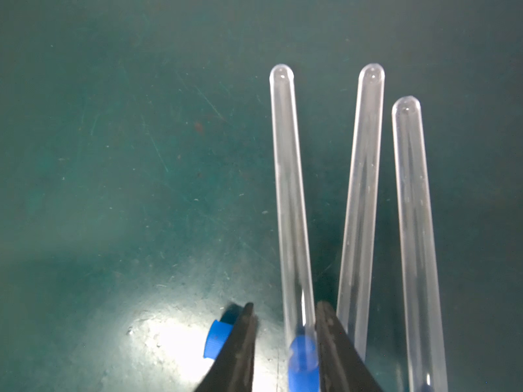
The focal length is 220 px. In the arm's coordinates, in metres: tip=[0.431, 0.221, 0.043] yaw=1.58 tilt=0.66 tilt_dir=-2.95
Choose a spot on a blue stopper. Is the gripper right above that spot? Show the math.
Blue stopper: at (220, 331)
Where the gripper would land: (291, 300)
Error right in the picture ≈ -0.036 m
Error up in the picture ≈ -0.014 m
Picture right, in the arm's axes = (cos(yaw), sin(yaw)) = (cos(1.58), sin(1.58)) = (-0.009, 1.000)
Picture up, in the arm's axes = (-sin(yaw), cos(yaw)) = (-1.000, -0.009)
Move = error right · picture right + error up · picture up = -0.036 · (-0.009, 1.000) + (-0.014) · (-1.000, -0.009) = (0.014, -0.036) m
Goal = tip + move = (0.431, 0.221) + (0.014, -0.036) = (0.445, 0.185) m
Distance to move = √(0.014² + (-0.036)²) = 0.039 m
Lined up (within 0.02 m)? 0.039 ≥ 0.02, so no
